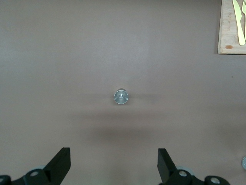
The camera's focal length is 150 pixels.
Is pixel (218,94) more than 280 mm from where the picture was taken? Yes
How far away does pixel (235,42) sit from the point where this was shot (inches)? I'd say 22.6 in.
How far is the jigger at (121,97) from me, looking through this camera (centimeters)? The camera is 60.2 cm from the jigger at (121,97).
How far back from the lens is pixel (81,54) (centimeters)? Maybe 59.2 cm.
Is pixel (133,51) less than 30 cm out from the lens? No
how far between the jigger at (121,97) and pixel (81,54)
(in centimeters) My estimate is 23.1 cm.
